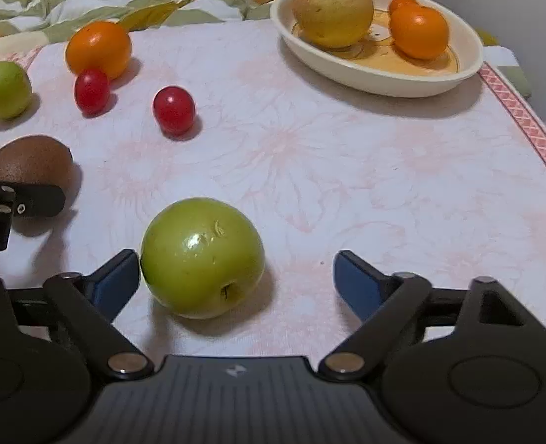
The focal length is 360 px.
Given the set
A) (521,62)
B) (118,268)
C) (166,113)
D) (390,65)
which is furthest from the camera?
(521,62)

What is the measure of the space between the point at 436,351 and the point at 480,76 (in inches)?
12.94

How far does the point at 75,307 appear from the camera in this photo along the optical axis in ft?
0.248

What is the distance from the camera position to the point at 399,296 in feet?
0.288

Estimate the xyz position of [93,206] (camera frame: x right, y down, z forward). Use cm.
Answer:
(-10.8, -0.7, 20.6)

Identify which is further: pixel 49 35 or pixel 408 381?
pixel 49 35

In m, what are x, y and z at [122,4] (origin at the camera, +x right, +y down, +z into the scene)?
(-0.366, -0.529, 0.744)

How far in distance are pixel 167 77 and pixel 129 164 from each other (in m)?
0.098

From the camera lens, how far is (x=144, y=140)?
23.9cm

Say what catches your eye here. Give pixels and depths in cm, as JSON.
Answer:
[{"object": "worktop", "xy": [329, 160], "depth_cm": 23.2}, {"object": "loose orange", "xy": [99, 49], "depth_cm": 24.7}, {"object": "russet apple", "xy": [332, 10], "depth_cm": 25.5}, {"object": "green apple", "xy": [3, 90], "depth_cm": 22.3}, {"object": "cream dish", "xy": [472, 61], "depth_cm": 26.8}]

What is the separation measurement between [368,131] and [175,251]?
175 millimetres

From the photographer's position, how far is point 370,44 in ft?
1.014

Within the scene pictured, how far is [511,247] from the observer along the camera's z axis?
0.196 metres

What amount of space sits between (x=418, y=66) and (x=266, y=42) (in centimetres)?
14.3

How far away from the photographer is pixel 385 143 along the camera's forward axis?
0.242m

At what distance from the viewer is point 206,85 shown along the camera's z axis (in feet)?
0.899

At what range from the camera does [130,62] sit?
29.5 centimetres

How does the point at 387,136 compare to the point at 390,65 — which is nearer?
the point at 387,136
